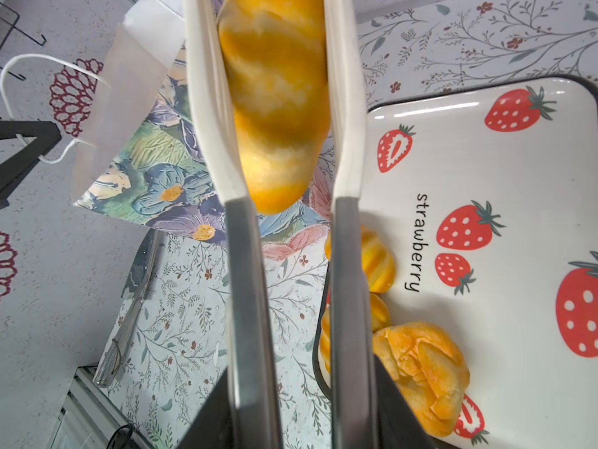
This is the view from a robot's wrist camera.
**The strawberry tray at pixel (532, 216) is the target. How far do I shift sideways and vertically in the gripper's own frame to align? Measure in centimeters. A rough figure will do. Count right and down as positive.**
+23, +6

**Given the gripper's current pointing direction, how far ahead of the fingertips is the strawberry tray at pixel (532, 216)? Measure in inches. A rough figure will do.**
8

